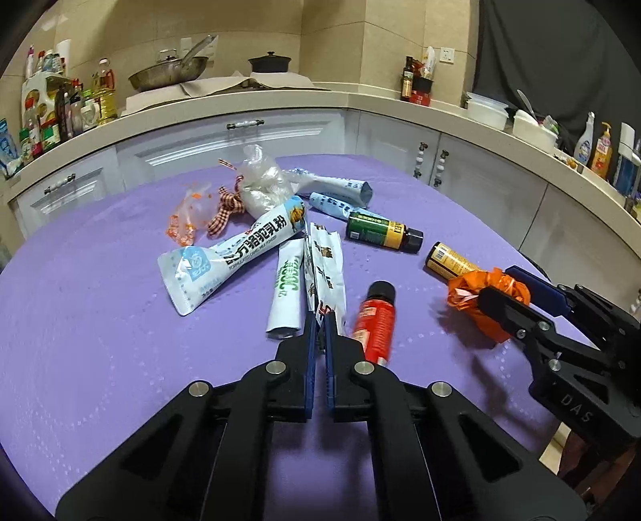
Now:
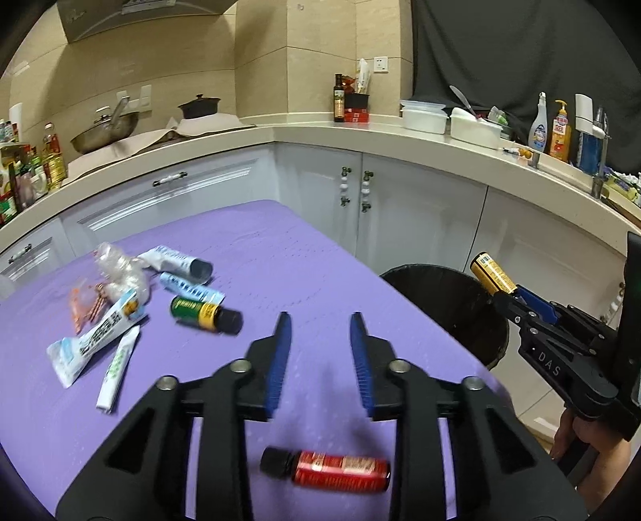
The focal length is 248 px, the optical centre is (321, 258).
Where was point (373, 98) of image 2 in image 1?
[436, 85]
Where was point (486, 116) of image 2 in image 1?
[542, 123]
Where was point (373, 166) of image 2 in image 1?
[449, 147]
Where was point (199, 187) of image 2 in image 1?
[272, 138]
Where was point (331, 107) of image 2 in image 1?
[398, 86]
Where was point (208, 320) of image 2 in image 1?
[398, 236]
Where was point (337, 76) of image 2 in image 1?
[408, 58]
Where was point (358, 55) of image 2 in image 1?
[425, 43]
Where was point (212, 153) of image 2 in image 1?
[289, 107]
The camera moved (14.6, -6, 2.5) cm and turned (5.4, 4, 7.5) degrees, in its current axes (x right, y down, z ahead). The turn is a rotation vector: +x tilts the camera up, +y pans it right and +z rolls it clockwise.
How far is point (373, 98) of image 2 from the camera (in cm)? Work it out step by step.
In image 1: (436, 85)
Lens distortion: too large to triangulate
Depth: about 104.3 cm
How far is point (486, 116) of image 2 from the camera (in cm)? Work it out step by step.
In image 1: (542, 123)
Lens distortion: too large to triangulate
Depth: about 70.6 cm
